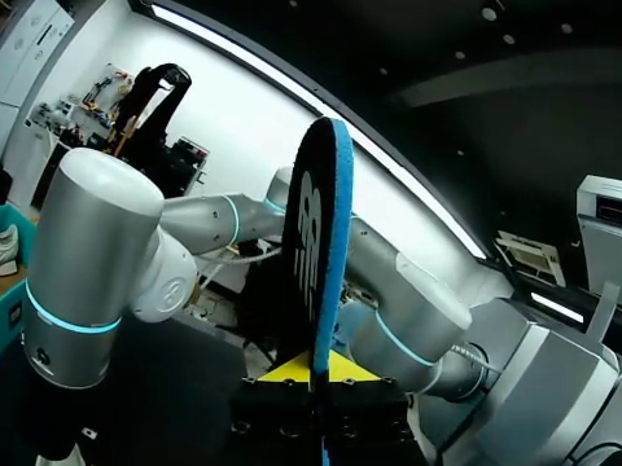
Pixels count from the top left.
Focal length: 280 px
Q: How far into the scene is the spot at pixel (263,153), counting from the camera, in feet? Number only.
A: 9.9
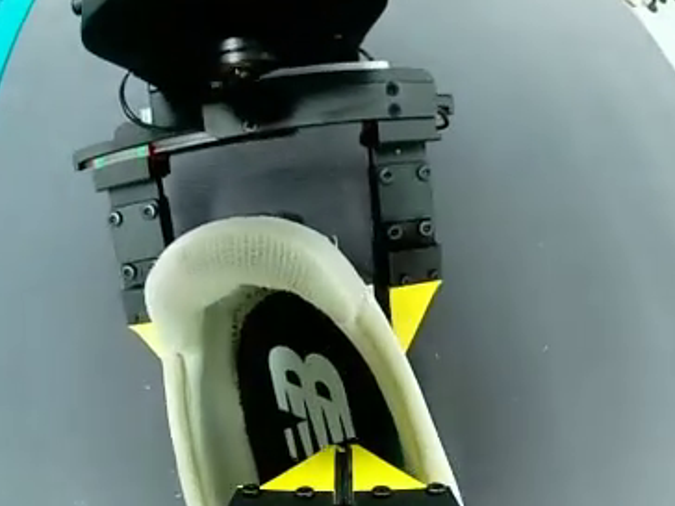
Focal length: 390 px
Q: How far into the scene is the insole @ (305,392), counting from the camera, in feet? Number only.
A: 0.5
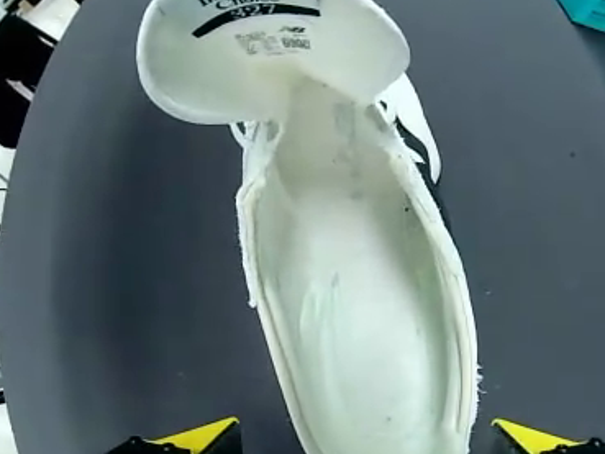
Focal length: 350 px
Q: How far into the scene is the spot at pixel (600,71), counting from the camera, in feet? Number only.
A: 0.7
